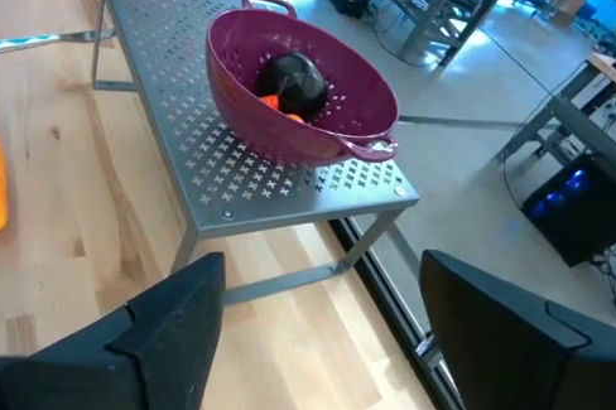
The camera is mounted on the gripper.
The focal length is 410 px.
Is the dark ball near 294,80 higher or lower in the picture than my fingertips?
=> In the picture, the dark ball near 294,80 appears higher than the fingertips.
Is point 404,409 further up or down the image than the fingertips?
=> Point 404,409 is further down in the image.
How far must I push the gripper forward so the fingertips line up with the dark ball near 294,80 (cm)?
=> Roughly 22.7 cm.
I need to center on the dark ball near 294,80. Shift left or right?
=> Left, as far as I can tell.
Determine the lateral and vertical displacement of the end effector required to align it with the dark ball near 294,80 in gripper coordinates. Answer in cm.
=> Move the gripper 1.2 cm to the left and 3.4 cm up.
